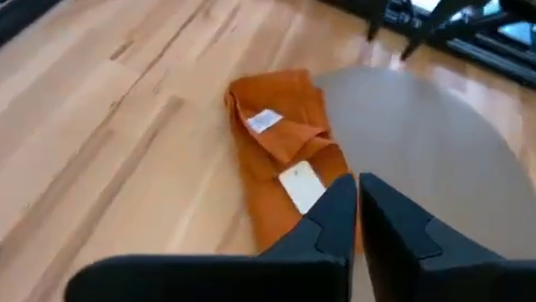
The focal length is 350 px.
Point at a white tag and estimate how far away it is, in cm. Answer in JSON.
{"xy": [301, 183], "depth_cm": 36.5}
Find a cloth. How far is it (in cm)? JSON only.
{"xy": [297, 141], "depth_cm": 37.8}
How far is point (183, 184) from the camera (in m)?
0.351
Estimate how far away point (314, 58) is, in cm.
50.7
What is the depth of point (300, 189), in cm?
36.2
